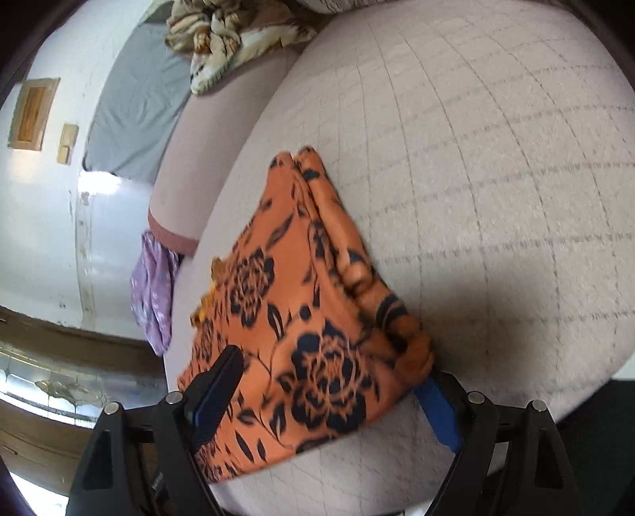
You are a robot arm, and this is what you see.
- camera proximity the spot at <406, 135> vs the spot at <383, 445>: the spot at <383, 445>
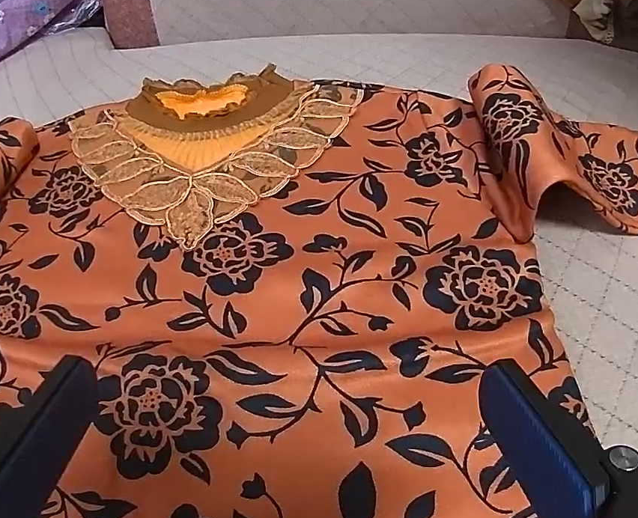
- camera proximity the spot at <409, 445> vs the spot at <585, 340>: the spot at <409, 445>
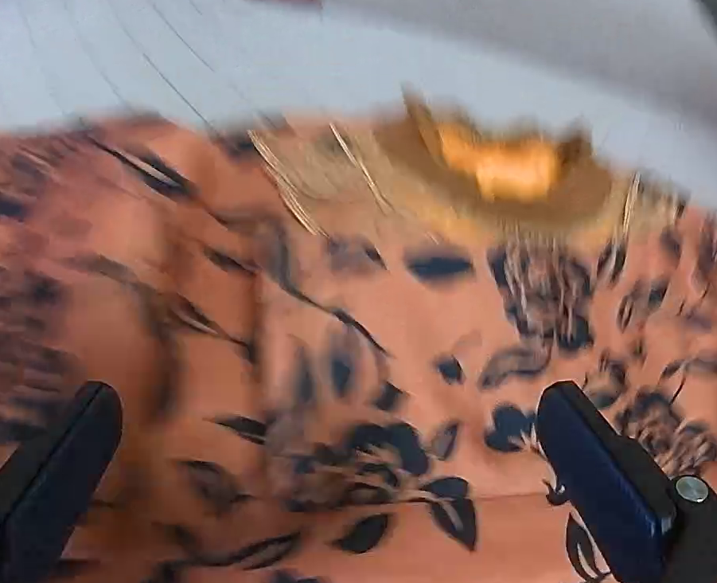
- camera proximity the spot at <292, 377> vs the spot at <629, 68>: the spot at <292, 377>
